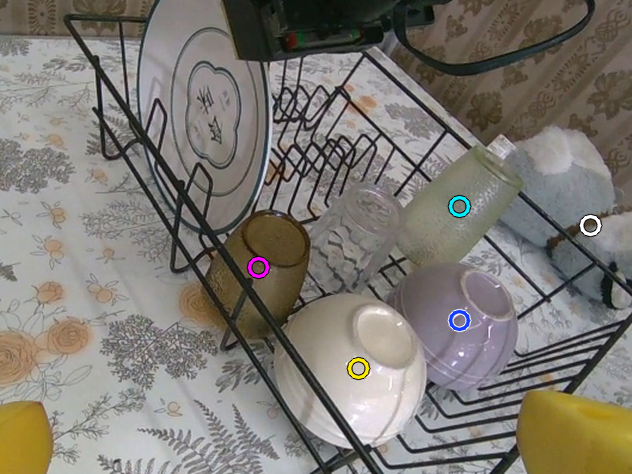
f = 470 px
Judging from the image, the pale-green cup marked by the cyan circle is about 12.4 cm long.
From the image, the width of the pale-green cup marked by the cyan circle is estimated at 7.1 cm.
